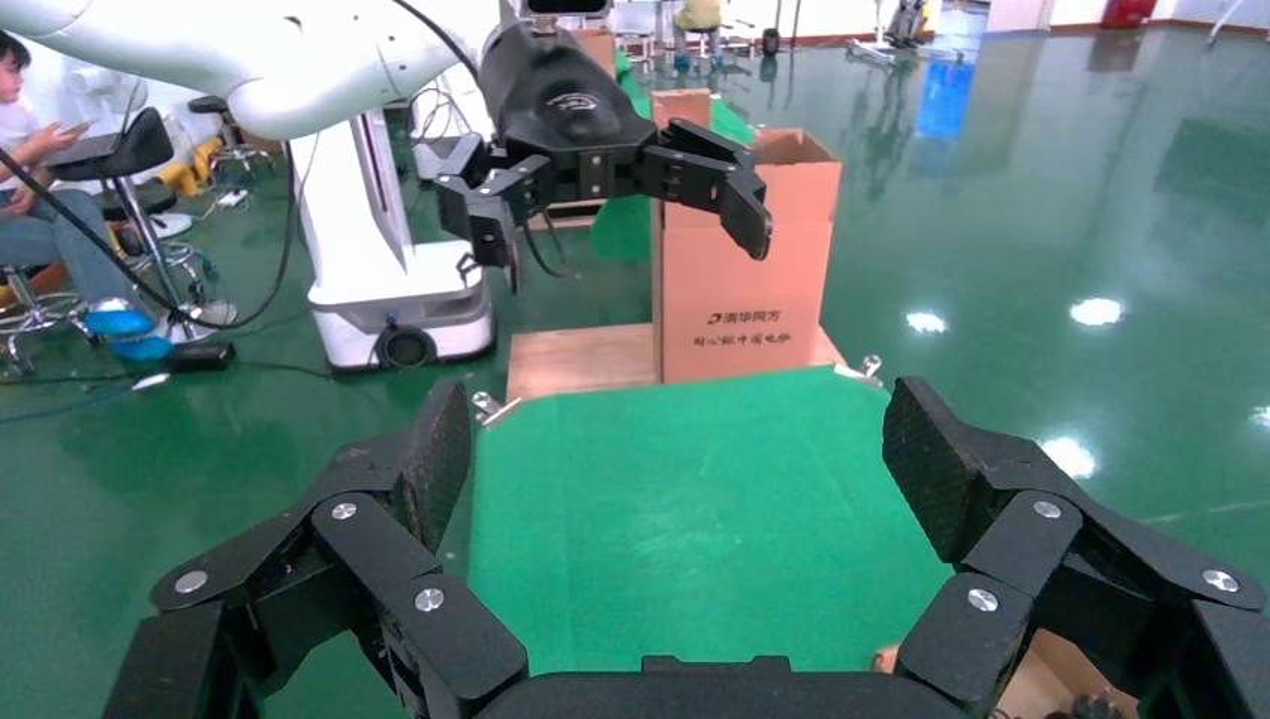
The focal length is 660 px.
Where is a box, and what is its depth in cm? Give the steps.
Location: (734, 303)
Endpoints: (654, 257), (829, 254)
Span in pixels = √((829 − 654)² + (257 − 254)²) = 175 px
Real span ≈ 38.0 cm
Depth = focal length × real span / span in pixels = 660 × 38.0 / 175 = 143.3 cm
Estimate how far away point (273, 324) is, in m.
2.472
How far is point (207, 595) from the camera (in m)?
0.086
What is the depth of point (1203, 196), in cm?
301.4
